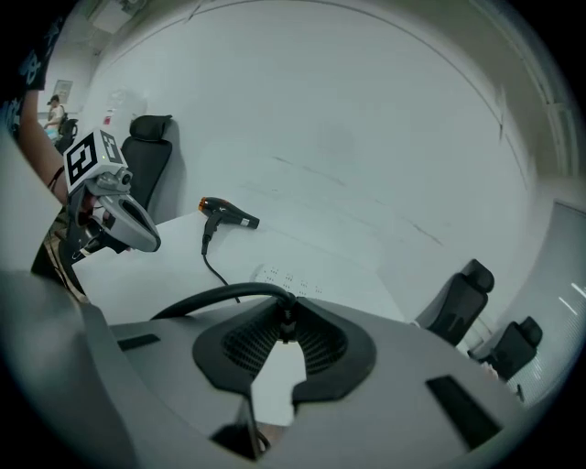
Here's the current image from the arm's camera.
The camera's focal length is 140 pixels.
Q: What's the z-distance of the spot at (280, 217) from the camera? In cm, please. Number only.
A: 61.7
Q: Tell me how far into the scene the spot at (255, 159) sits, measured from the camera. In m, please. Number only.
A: 0.547
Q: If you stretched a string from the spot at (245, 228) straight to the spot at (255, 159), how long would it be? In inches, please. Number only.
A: 11.8
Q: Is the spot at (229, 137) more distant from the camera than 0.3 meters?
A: yes
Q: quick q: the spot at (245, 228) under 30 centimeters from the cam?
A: no
